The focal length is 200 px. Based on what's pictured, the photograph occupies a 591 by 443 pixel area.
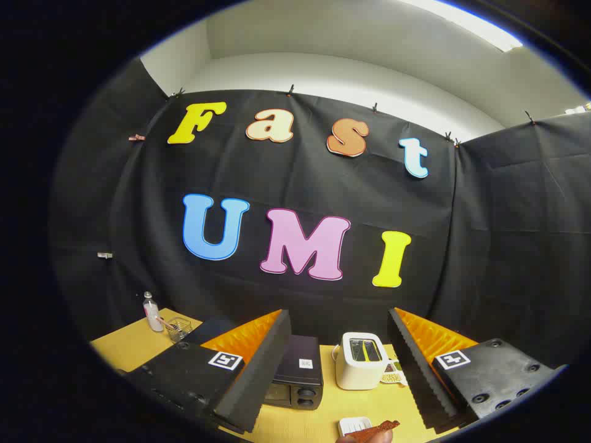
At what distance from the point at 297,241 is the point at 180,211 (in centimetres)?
56.8

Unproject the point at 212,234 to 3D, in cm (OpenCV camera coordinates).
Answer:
(-36.3, 5.7, 81.8)

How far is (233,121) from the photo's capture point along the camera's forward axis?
881 millimetres

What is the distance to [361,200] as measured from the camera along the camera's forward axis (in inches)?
33.13

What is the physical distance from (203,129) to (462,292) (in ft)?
5.344

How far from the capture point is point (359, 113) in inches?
35.57

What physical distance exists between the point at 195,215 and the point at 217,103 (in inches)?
28.79

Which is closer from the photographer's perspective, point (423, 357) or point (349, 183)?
point (423, 357)

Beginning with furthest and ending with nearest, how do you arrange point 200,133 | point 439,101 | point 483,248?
point 439,101, point 200,133, point 483,248

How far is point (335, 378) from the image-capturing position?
442mm

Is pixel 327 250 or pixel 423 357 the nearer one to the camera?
pixel 423 357

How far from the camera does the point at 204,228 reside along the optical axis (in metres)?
0.820

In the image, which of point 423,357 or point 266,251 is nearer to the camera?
point 423,357

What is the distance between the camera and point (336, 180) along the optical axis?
850 millimetres

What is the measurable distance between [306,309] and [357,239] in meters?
0.410

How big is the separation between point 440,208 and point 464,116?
3.722ft

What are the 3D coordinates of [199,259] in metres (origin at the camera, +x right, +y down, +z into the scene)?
(-0.433, 0.183, 0.803)

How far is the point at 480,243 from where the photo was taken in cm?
65.9

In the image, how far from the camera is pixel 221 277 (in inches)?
31.36

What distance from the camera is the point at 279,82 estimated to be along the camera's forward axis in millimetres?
967

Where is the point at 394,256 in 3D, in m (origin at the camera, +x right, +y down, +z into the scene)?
(0.441, 0.183, 0.813)

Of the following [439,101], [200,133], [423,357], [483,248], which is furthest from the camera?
[439,101]

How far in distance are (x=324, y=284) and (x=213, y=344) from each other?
2.499 ft
